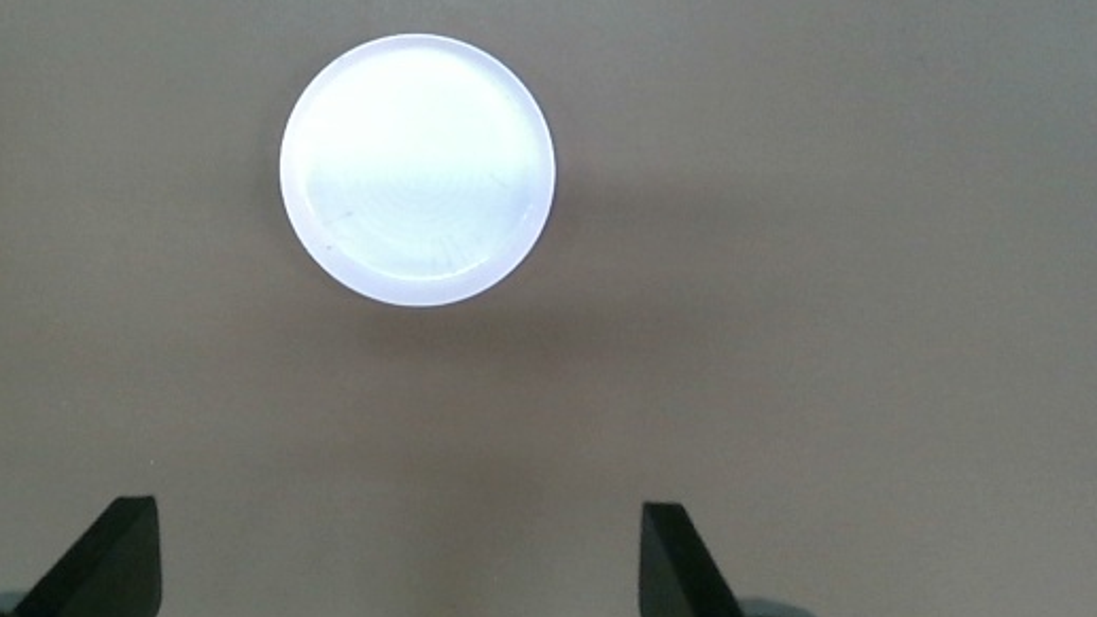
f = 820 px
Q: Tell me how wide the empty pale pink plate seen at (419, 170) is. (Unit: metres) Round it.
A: 0.18 metres
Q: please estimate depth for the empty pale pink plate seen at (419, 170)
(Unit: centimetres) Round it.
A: 57 centimetres
